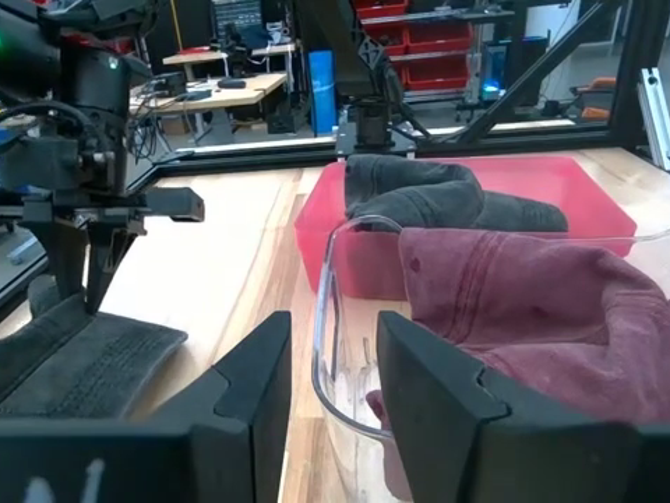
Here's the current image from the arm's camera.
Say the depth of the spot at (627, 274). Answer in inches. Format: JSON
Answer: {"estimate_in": 8.8}
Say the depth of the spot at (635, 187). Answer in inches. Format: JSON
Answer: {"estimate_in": 22.9}
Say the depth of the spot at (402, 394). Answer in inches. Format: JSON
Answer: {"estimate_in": 3.4}
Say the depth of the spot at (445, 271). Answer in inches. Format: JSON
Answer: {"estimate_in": 10.3}
